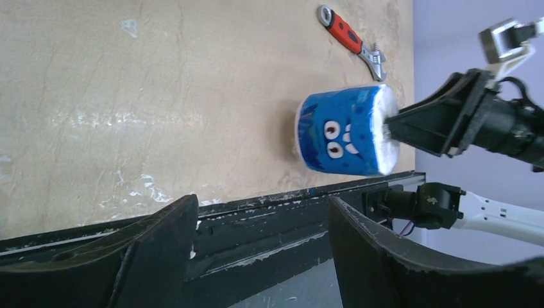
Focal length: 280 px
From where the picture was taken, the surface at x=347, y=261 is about 11 cm away.
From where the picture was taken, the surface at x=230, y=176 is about 34 cm away.
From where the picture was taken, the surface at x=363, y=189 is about 57 cm away.
